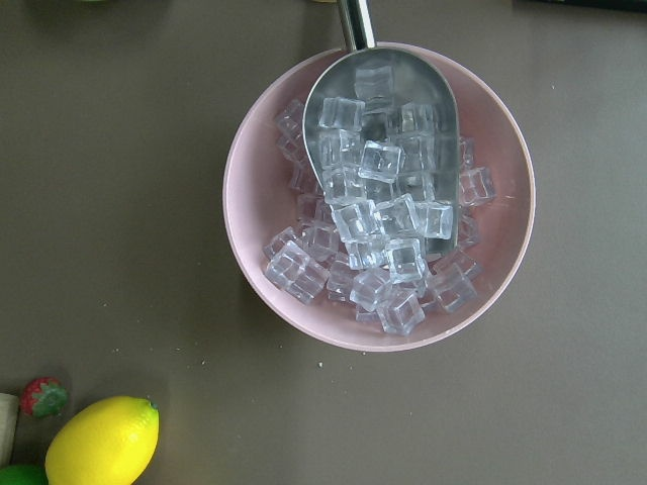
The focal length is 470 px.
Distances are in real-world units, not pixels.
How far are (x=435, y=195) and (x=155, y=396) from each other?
0.282 m

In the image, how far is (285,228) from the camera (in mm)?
375

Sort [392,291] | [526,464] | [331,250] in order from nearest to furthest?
[392,291] → [331,250] → [526,464]

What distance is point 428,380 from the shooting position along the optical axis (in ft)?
1.270

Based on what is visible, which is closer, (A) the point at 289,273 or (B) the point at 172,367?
(A) the point at 289,273

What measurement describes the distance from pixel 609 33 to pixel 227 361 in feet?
1.403

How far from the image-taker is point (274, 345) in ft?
1.287

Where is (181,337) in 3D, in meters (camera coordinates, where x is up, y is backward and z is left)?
(-0.082, -0.395, 0.121)

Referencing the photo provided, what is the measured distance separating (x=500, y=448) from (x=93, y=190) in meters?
0.406

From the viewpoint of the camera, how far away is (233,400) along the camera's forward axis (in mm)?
391

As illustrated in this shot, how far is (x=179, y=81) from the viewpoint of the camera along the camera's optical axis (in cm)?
40.7

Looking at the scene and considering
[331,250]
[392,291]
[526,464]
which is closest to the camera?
[392,291]

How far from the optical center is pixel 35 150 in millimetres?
408

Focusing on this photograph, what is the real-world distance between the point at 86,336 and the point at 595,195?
446mm

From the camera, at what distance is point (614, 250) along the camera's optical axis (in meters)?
0.388

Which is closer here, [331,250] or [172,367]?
[331,250]

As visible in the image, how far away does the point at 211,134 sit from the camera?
1.326 feet

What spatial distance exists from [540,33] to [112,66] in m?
0.372

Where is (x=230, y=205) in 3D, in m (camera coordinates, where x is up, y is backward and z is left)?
(0.023, -0.306, 0.061)

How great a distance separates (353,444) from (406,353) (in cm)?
8.7

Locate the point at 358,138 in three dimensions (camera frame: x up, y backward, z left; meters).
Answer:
(0.068, -0.313, -0.022)

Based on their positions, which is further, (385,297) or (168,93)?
(168,93)

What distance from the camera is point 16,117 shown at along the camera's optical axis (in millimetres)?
410
